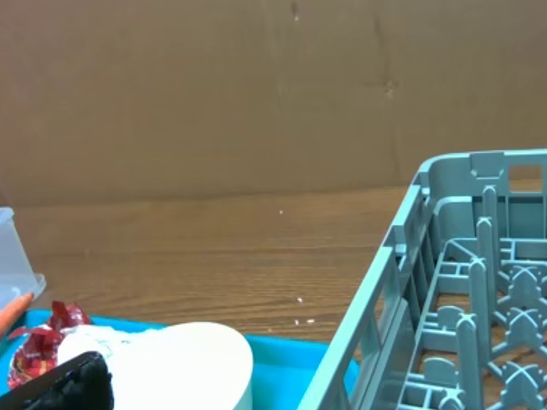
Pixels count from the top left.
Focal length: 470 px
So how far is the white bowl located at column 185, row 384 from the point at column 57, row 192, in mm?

705 millimetres.

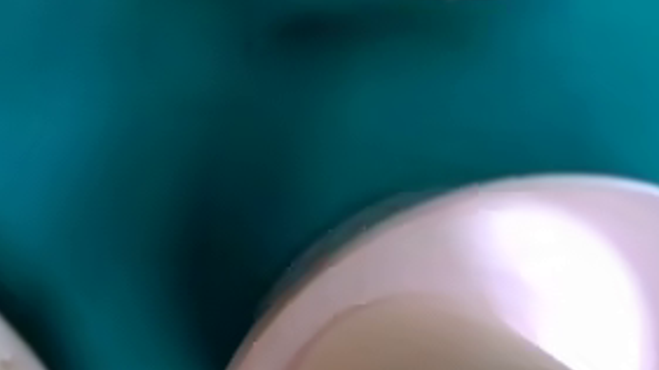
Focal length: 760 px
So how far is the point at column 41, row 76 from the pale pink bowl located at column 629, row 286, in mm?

129 millimetres.

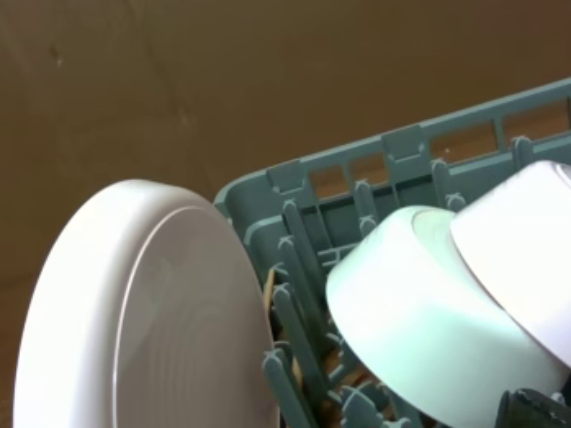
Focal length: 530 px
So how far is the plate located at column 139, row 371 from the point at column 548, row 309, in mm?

149 millimetres.

